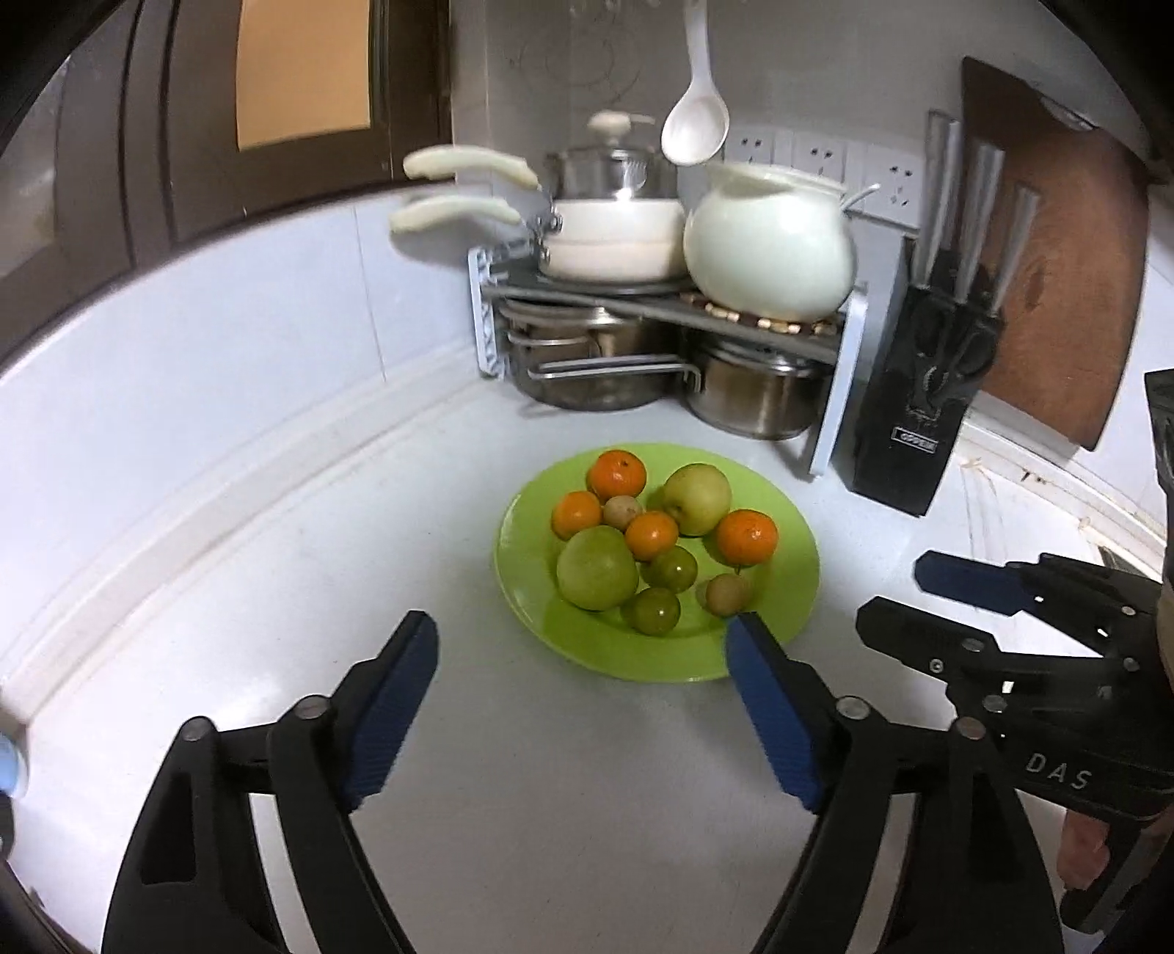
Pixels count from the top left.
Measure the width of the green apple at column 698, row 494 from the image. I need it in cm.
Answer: 4.6 cm
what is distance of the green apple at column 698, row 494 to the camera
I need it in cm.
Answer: 29.4 cm
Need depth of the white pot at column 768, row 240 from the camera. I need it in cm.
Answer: 27.5 cm
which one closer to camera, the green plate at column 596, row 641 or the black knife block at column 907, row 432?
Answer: the green plate
